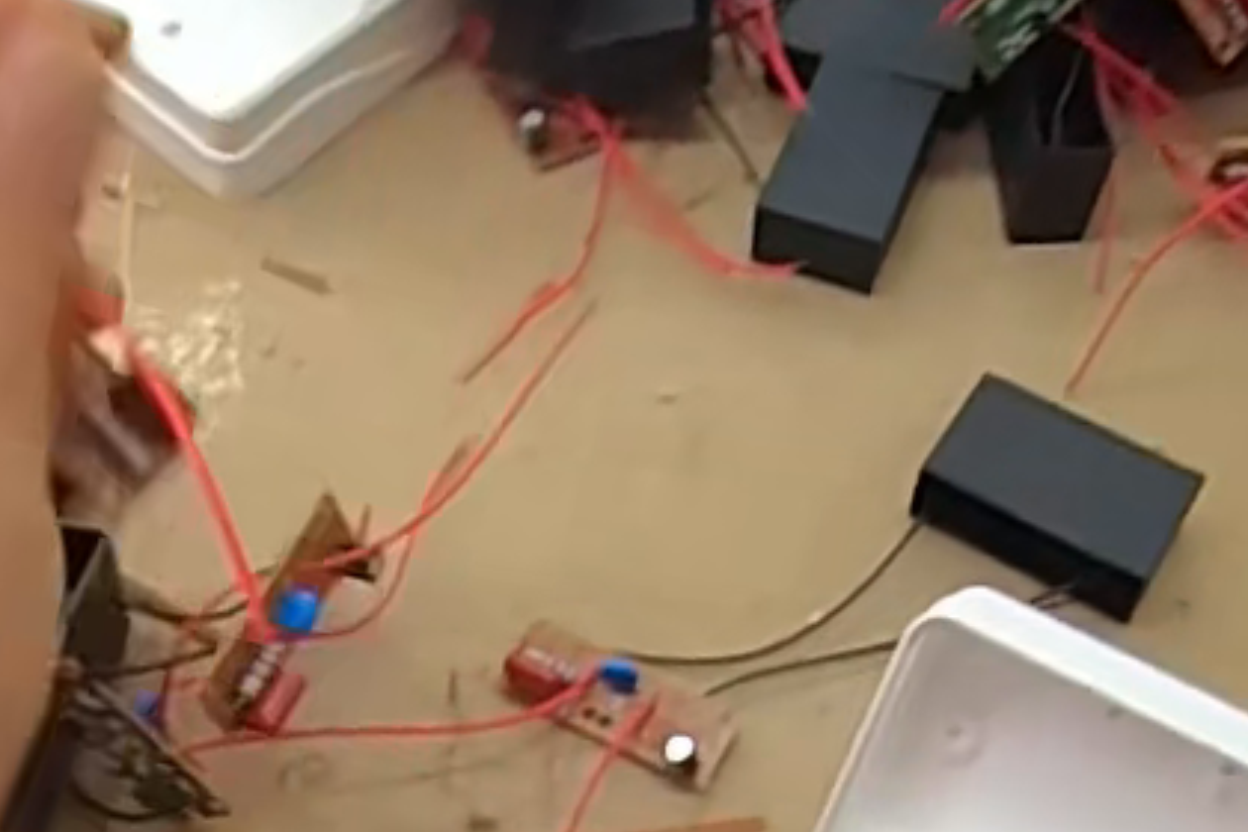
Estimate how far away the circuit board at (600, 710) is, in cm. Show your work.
Opposite edges: (507, 652), (726, 758)
True size ≈ 4.5 cm
Apparent size = √((726 - 507)² + (758 - 652)²) = 243 px
Focal length ≈ 1660 px
Depth = focal length × true size / apparent size = 1660 × 4.5 / 243 = 30.7 cm
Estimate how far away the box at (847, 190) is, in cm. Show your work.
Opposite edges: (883, 71), (804, 274)
True size ≈ 4.8 cm
Apparent size = √((883 - 804)² + (274 - 71)²) = 218 px
Depth = focal length × true size / apparent size = 1660 × 4.8 / 218 = 36.6 cm
